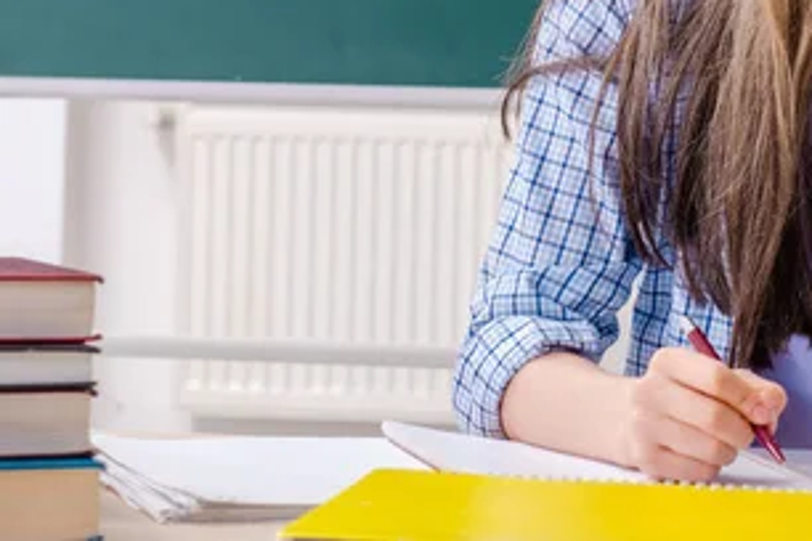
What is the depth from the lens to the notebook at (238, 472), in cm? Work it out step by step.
Opposite edges: (98, 461), (420, 464)
Physical size across the view ≈ 20.9 cm
Apparent size = √((420 - 98)² + (464 - 461)²) = 322 px
Focal length ≈ 4330 px
Distance = focal length × physical size / apparent size = 4330 × 20.9 / 322 = 281.0 cm
